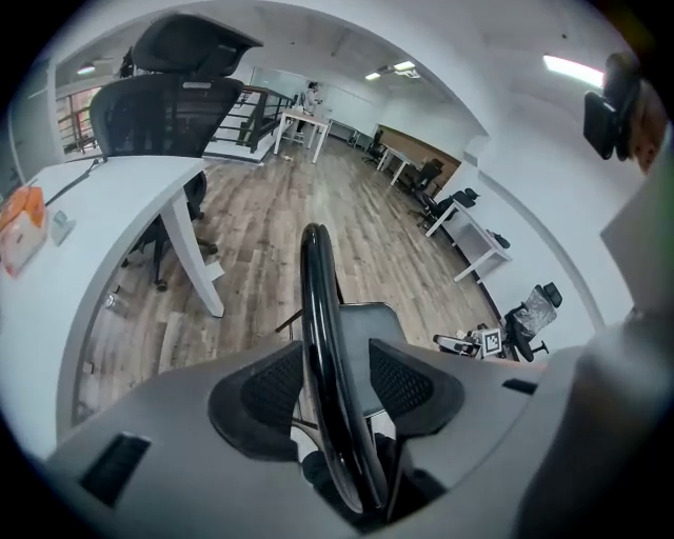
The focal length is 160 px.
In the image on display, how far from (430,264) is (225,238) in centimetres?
227.7

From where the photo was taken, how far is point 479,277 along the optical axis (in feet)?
7.397

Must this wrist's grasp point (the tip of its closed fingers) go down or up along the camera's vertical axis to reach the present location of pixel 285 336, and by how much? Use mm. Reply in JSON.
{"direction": "down", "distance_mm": 362}

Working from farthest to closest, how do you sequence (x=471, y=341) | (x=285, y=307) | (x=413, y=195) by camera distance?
(x=413, y=195) > (x=285, y=307) > (x=471, y=341)

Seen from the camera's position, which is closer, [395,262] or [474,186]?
[395,262]

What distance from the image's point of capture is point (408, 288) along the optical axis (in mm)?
1448

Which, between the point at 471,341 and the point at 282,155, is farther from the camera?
the point at 282,155

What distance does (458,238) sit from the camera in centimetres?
268.6

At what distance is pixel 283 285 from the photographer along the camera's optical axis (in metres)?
1.004

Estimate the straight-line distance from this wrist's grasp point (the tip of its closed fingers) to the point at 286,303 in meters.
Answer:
0.913

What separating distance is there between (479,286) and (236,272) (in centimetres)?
345.9

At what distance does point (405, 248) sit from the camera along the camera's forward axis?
191.3 centimetres

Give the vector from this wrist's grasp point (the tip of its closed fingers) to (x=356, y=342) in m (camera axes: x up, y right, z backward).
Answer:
(-0.229, 0.059, -0.407)

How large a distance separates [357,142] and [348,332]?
24.477 ft

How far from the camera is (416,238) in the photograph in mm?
2250

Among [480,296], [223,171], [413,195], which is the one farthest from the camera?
[413,195]

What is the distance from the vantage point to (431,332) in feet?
3.979

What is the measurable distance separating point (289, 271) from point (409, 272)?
125.2 cm

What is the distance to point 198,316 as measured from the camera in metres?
0.684

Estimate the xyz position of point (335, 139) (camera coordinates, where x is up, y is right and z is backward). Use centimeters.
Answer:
(539.7, -8.6, -580.0)

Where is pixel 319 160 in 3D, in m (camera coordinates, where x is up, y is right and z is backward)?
(2.169, -0.375, -2.958)

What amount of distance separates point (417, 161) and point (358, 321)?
4.909m

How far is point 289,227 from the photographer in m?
1.358

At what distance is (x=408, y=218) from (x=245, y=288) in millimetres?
2732

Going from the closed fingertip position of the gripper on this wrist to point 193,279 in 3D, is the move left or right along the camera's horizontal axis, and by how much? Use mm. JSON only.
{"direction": "left", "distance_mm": 553}

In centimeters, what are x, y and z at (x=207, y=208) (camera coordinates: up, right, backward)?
(49.0, -116.8, -114.0)

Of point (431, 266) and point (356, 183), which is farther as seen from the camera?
point (356, 183)
